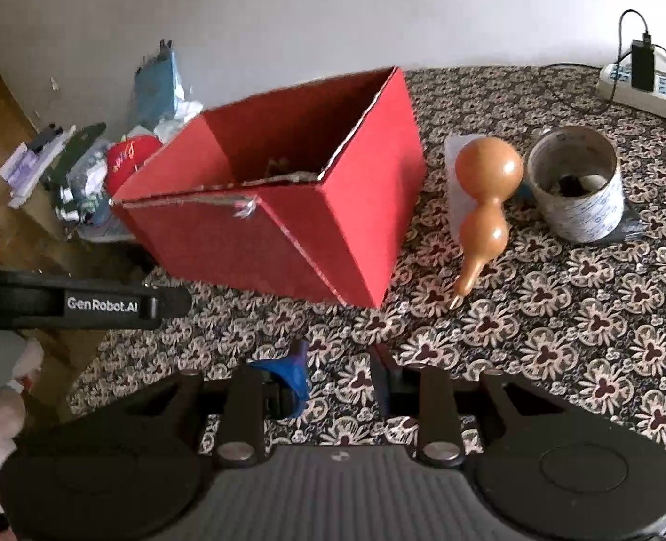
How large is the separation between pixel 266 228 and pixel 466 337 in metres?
0.16

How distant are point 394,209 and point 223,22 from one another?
0.70 m

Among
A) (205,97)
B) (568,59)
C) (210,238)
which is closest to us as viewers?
(210,238)

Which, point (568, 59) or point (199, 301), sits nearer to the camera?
point (199, 301)

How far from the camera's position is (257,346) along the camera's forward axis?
0.30 m

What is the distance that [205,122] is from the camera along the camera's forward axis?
0.43m

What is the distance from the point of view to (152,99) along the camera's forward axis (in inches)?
32.53

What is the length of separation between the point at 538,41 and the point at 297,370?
0.64 m

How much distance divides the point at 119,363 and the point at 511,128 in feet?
1.82

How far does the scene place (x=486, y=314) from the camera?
24.0cm

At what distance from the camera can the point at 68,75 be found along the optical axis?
39.50 inches

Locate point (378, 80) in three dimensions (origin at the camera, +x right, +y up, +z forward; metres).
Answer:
(0.044, 0.183, 0.302)

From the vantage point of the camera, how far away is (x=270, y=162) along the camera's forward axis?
41.1 cm

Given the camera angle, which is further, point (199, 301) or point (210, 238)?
point (199, 301)

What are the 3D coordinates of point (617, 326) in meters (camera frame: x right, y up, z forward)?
(0.200, -0.040, 0.185)

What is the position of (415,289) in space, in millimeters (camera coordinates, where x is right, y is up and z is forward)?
(66, -15, 279)

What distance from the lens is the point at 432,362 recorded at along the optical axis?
0.763ft

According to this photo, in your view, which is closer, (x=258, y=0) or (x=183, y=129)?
(x=183, y=129)

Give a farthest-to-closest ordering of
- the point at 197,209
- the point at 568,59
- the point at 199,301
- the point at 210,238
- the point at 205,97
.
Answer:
the point at 205,97, the point at 568,59, the point at 199,301, the point at 210,238, the point at 197,209

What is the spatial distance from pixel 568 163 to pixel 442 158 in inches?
6.08

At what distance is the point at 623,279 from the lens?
0.669 ft

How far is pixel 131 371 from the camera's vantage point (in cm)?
33.6
